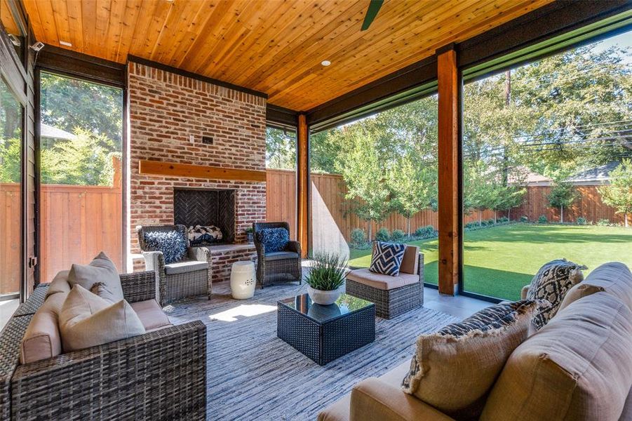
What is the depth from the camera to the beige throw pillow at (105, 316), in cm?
129.6
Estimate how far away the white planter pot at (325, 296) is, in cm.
252.1
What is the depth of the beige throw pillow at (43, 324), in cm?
117.9
